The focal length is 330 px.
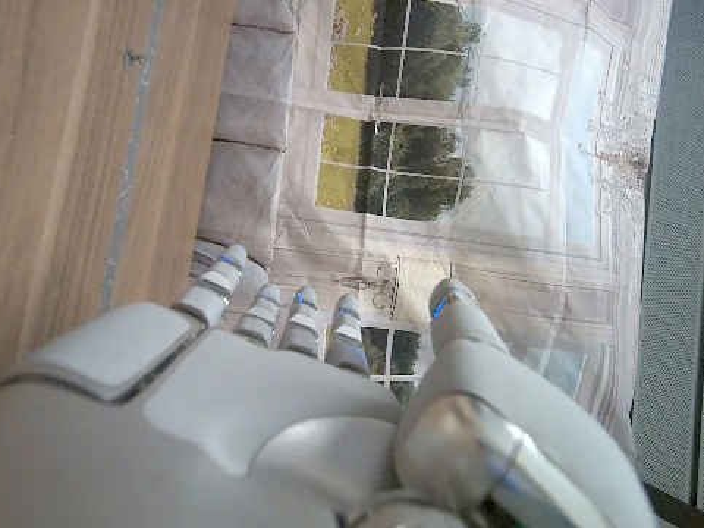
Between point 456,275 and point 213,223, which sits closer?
point 213,223

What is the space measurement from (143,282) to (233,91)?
14.42 inches

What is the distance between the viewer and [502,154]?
1.991 feet

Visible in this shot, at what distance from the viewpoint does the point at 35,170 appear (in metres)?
0.159

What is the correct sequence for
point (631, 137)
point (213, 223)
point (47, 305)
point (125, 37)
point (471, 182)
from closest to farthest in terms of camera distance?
point (47, 305), point (125, 37), point (213, 223), point (471, 182), point (631, 137)

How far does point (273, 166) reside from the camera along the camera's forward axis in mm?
558

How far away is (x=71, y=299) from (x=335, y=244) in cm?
41.2

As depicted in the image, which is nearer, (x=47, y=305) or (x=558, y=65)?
(x=47, y=305)

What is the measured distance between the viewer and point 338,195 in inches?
22.97

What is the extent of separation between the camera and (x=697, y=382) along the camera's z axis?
117.6 cm

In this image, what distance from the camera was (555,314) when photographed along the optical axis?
645mm

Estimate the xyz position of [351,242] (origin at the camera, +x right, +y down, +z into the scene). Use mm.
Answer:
(-4, -34, 584)

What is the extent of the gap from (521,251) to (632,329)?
0.292 meters

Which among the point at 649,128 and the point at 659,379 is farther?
the point at 659,379

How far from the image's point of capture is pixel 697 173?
1.213 metres

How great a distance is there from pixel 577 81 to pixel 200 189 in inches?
27.87

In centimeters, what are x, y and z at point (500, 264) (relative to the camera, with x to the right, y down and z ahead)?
(26.9, 0.3, 62.9)

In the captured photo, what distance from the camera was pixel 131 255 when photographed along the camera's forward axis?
287mm

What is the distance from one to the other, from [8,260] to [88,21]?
13.9cm

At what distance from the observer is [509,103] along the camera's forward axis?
1.987 feet

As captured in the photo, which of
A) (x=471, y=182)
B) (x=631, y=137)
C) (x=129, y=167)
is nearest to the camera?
(x=129, y=167)

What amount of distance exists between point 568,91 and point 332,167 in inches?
18.09

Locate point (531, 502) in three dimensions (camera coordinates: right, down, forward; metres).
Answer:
(0.027, 0.033, 0.051)
